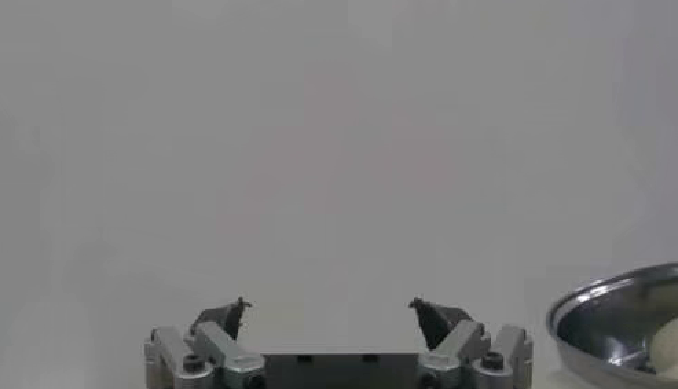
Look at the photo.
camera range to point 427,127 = 0.67 m
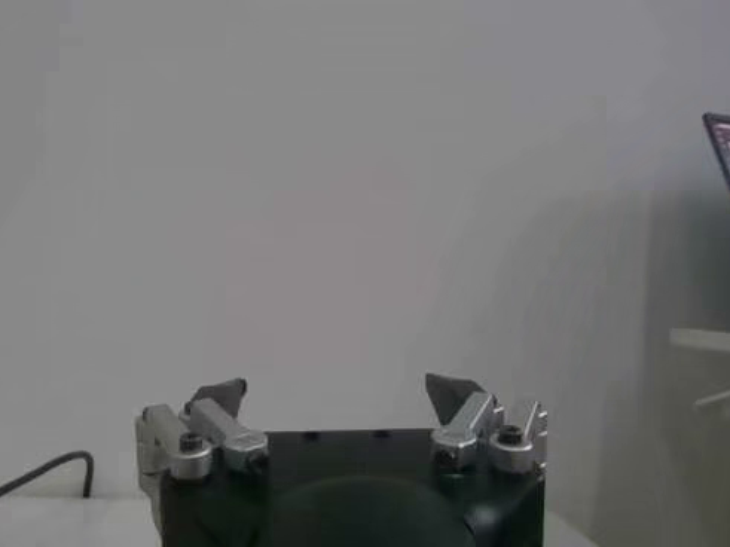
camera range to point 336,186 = 0.54 m
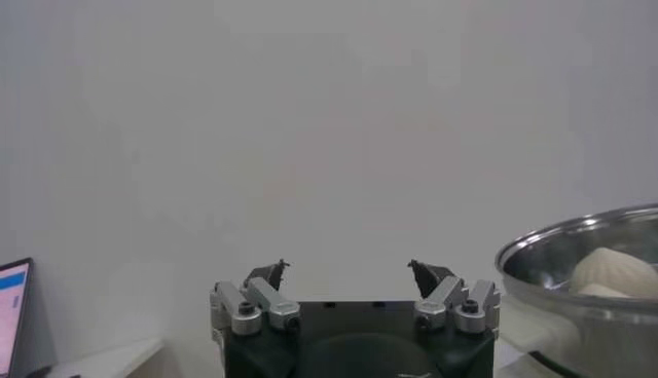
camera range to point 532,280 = 0.38 m
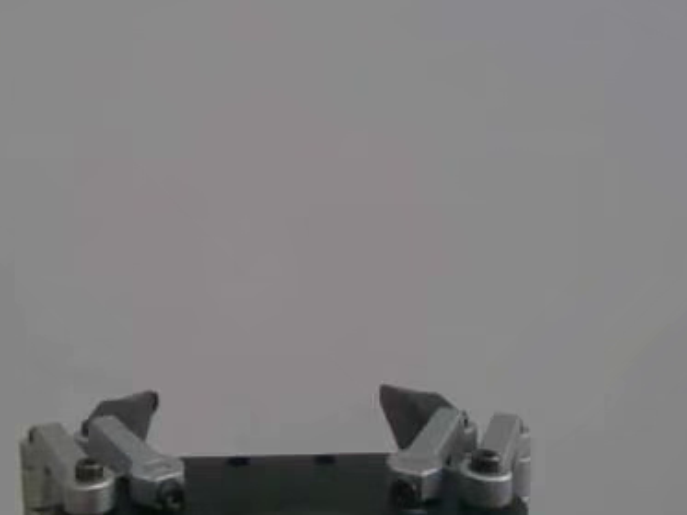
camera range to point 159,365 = 0.40 m
